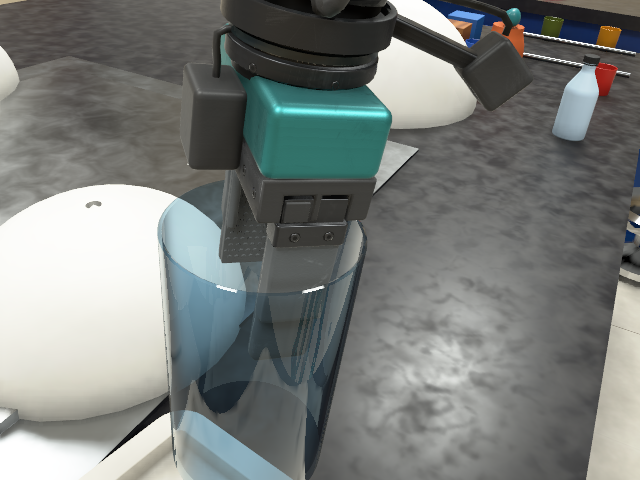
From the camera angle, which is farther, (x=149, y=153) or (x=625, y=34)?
(x=625, y=34)

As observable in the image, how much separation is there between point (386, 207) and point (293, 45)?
80.6cm

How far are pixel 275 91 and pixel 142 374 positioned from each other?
0.450m

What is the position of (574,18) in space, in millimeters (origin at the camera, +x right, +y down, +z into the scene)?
(1180, -1027, 2807)

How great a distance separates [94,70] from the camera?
57.84 inches

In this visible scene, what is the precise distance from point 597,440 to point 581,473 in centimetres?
143.1

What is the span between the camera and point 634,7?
288.6 centimetres

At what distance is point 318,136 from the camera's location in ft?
0.732

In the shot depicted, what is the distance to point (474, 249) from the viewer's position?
922 mm

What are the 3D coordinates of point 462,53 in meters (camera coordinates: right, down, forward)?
(0.060, -0.079, 0.257)

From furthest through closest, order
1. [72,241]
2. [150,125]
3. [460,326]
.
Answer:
[150,125], [460,326], [72,241]

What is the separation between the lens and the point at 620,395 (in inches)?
78.98

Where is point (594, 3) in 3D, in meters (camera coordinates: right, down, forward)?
(1.312, -1.130, 2.894)

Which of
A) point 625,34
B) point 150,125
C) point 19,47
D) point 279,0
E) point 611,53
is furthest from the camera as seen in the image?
point 625,34

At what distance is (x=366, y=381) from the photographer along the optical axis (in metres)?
0.670

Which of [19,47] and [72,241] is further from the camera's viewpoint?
[19,47]

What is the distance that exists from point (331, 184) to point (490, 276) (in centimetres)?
67.3

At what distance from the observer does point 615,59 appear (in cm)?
199.6

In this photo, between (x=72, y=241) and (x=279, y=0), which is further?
(x=72, y=241)

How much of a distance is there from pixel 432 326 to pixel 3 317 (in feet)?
1.574

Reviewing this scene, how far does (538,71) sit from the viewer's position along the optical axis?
1800 millimetres

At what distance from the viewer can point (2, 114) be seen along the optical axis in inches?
46.03

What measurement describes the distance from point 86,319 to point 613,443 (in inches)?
69.31
